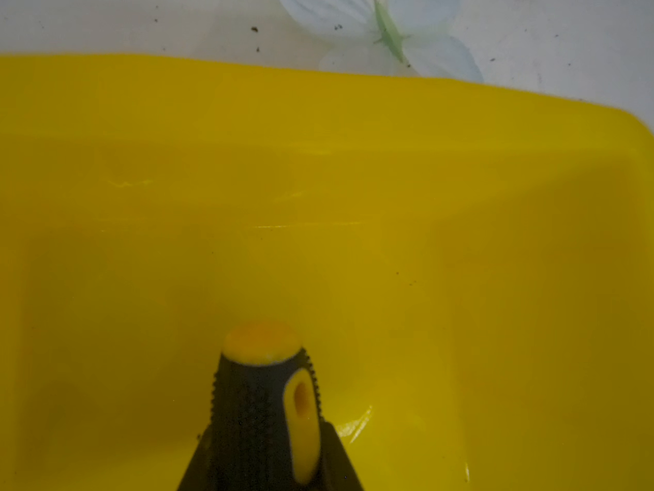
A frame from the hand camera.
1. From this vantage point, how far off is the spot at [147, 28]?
13.4 cm
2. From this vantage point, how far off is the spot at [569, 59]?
22.0 cm
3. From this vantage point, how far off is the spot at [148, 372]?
11.1 cm
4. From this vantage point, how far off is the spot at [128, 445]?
10.6 cm
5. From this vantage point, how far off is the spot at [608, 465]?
10.6 cm
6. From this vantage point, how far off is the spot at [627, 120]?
9.9 cm
